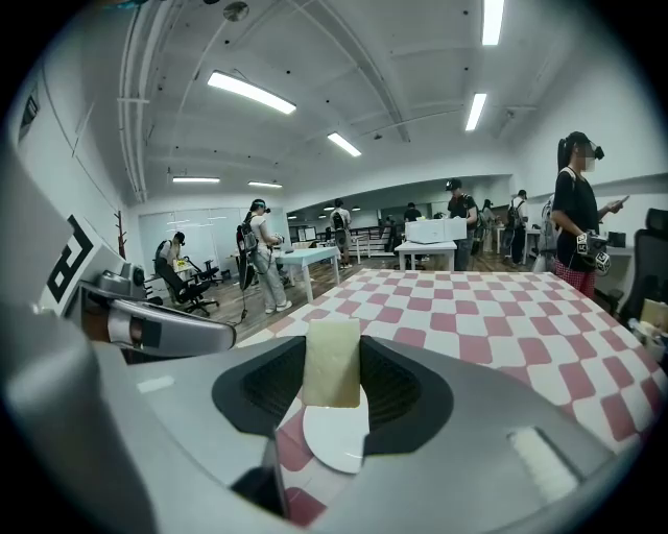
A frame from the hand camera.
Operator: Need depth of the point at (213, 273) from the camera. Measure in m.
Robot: 3.89 metres.
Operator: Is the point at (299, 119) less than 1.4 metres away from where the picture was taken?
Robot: No.
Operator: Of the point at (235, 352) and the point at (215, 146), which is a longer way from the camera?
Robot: The point at (215, 146).
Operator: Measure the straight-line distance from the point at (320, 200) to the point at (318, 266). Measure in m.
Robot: 2.37 metres.
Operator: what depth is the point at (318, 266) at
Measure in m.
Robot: 4.45 metres.
